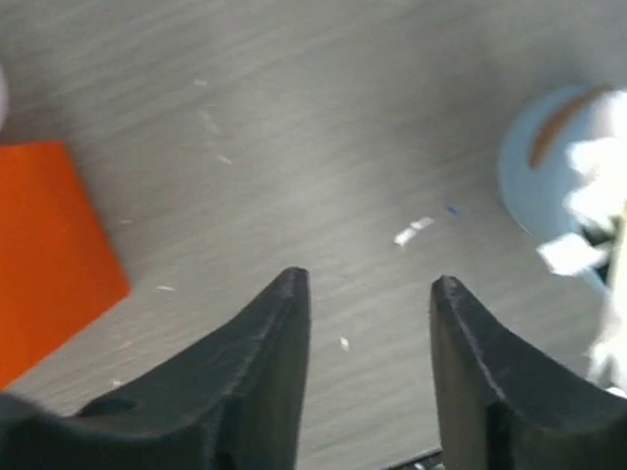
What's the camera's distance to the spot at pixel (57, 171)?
Its depth is about 411 millimetres.

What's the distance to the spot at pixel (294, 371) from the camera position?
133 millimetres from the camera.

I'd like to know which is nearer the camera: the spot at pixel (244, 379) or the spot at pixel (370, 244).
The spot at pixel (244, 379) is the nearer one.

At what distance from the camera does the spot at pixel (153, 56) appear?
416 millimetres, roughly.

